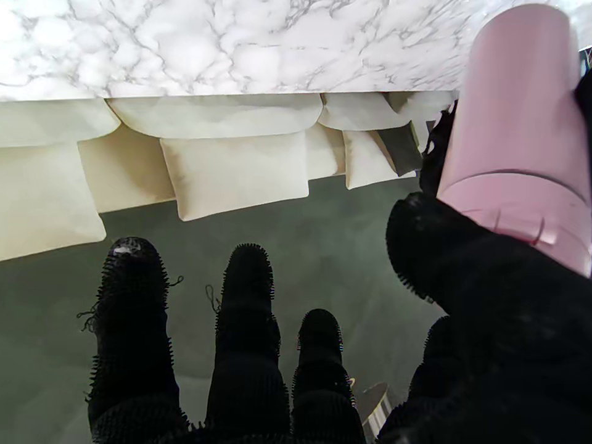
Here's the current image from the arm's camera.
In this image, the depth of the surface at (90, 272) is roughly 0.51 meters.
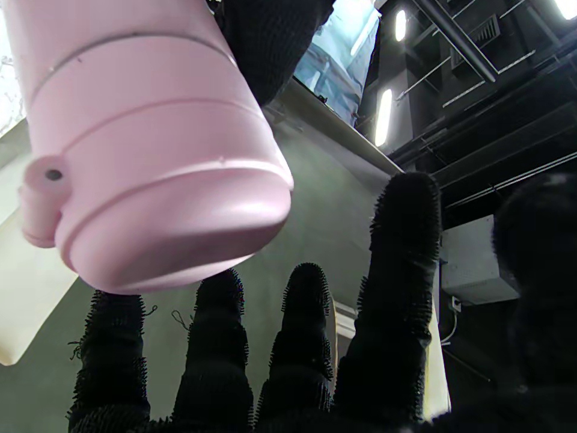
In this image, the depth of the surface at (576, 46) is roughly 2.49 meters.
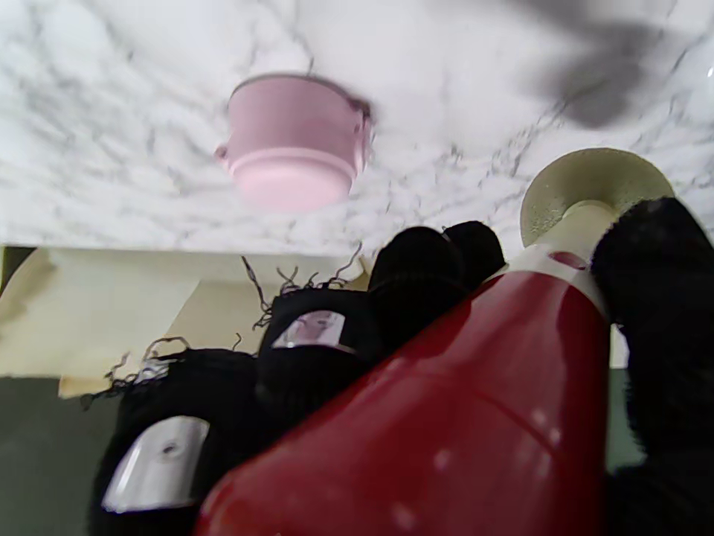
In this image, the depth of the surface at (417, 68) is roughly 0.19 meters.
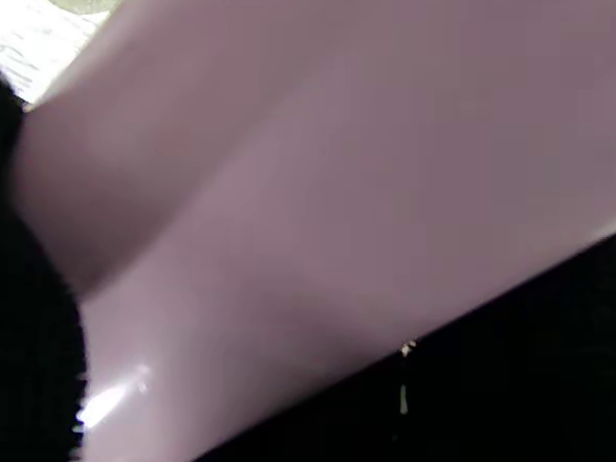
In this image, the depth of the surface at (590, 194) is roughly 0.08 meters.
